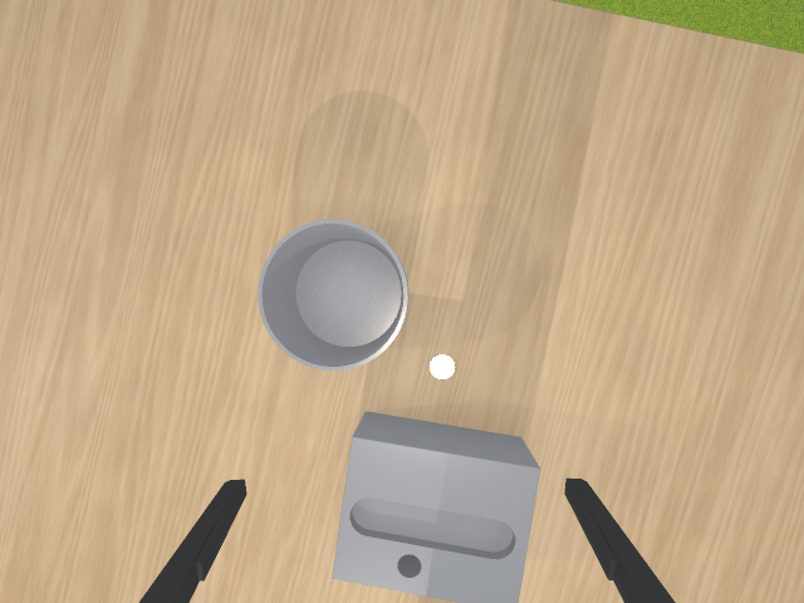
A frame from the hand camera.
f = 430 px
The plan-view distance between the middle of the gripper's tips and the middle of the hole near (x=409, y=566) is 168 mm.
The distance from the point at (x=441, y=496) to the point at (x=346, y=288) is 195 mm.
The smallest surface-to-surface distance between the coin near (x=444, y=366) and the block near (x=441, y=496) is 41 mm.
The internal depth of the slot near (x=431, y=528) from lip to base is 9 mm.
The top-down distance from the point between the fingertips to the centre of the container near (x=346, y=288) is 82 mm.
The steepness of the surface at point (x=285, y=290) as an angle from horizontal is 82°.
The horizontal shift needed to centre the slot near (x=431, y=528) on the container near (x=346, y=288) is 197 mm.
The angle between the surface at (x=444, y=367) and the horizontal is 0°.
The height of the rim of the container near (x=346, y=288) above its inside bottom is 67 mm.
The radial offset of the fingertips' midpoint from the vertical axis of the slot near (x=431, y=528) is 137 mm.
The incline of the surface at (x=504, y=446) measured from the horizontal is 90°.
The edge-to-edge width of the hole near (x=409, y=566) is 19 mm.
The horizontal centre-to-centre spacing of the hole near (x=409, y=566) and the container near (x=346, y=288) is 221 mm.
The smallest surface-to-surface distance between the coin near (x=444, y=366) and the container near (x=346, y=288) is 45 mm.
